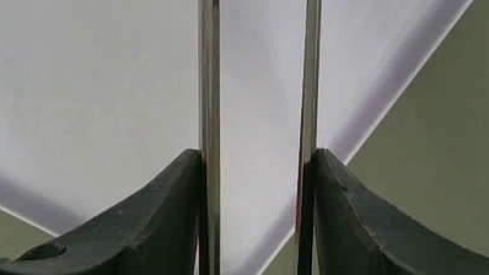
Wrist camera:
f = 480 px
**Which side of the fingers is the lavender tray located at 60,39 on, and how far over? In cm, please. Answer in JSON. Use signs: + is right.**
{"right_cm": -9.6}

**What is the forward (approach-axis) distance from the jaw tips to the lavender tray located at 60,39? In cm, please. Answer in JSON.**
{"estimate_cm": 8.7}

